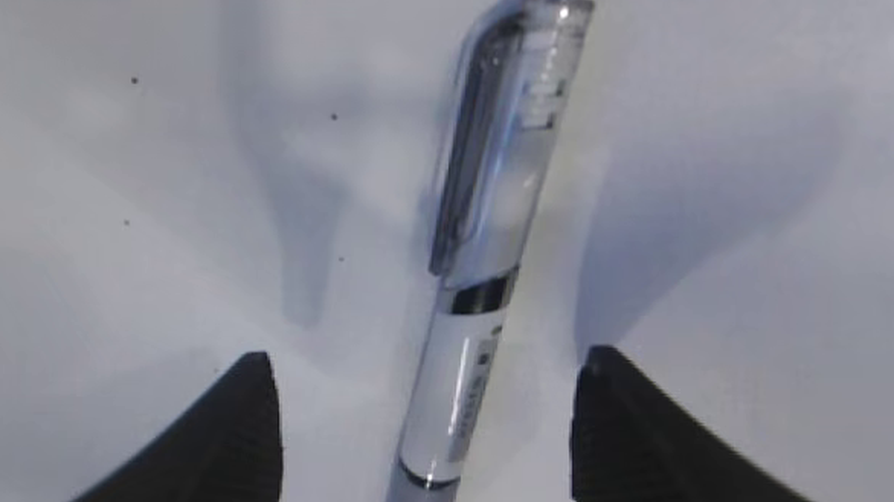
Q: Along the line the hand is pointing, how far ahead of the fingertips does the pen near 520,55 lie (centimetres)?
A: 1 cm forward.
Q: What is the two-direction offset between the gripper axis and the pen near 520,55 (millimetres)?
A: It's 15 mm right and 49 mm up in the gripper's frame.
